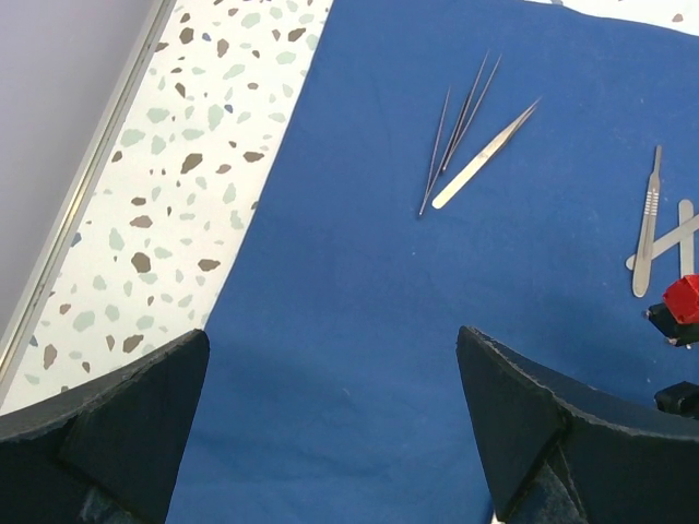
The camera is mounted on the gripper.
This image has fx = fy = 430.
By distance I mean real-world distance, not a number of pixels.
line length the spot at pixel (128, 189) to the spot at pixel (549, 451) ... 412 mm
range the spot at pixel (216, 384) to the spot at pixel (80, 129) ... 291 mm
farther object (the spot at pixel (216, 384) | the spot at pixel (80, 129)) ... the spot at pixel (80, 129)
